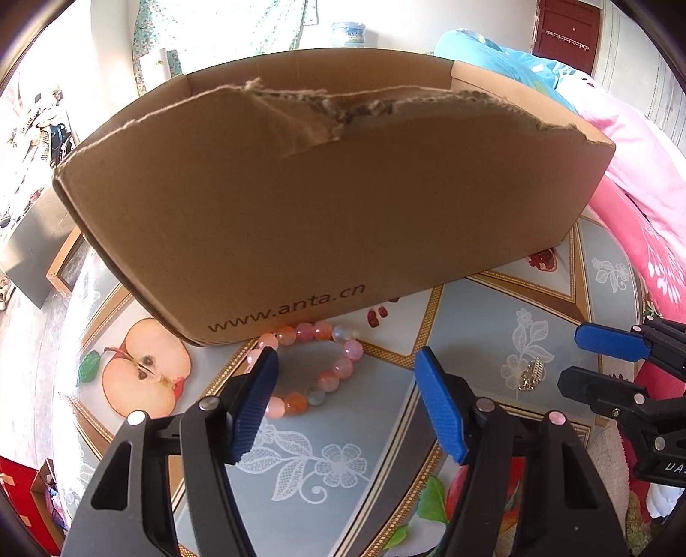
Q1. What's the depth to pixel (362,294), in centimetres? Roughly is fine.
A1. approximately 13 cm

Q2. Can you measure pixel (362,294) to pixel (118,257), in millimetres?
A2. approximately 107 mm

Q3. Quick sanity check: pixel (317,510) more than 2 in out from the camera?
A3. yes

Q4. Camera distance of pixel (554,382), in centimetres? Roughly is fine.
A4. approximately 11 cm

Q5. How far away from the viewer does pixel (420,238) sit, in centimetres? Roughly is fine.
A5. approximately 11 cm

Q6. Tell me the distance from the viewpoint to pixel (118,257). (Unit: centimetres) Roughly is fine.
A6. approximately 6 cm

